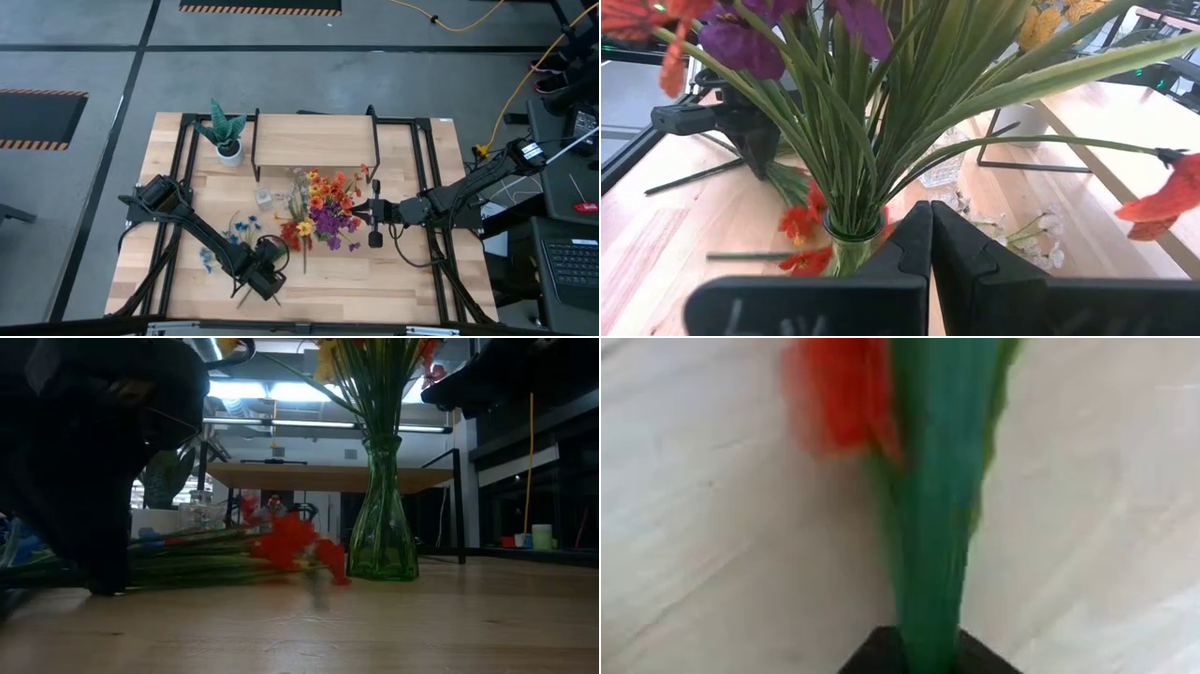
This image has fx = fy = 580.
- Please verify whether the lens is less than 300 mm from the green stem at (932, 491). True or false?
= true
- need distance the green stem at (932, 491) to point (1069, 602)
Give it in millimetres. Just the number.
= 38
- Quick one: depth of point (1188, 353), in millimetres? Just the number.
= 126
